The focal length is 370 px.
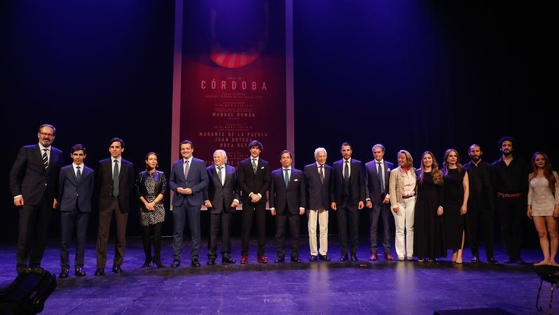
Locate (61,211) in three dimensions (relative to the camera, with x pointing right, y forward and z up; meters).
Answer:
(-2.26, 3.83, -0.56)

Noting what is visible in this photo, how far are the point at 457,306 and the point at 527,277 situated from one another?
1.54 meters

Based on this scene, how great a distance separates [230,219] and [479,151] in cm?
327

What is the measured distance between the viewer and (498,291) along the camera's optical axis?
10.5ft

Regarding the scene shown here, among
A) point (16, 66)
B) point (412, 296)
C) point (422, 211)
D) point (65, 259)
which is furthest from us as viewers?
point (16, 66)

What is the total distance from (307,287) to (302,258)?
1.50 metres

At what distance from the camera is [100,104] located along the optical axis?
6691mm

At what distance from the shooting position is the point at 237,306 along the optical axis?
278cm

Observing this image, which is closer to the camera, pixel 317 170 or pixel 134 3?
pixel 317 170

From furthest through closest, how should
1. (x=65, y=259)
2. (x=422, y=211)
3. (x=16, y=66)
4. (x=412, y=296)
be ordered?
(x=16, y=66)
(x=422, y=211)
(x=65, y=259)
(x=412, y=296)

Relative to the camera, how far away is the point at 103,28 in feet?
22.1

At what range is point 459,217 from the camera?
459 centimetres

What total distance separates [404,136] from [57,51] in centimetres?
664

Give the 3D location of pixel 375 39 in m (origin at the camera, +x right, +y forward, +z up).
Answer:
(1.91, 7.31, 2.33)

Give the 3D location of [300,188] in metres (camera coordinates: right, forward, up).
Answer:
(0.27, 4.71, -0.39)

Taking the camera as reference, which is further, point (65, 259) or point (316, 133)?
point (316, 133)

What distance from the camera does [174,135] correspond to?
250 inches

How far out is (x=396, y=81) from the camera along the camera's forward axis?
733 cm

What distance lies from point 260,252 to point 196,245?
779 millimetres

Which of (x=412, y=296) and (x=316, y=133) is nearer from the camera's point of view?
(x=412, y=296)

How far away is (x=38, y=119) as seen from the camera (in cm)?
650

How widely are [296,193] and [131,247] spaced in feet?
9.60

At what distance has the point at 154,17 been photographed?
6.88 m
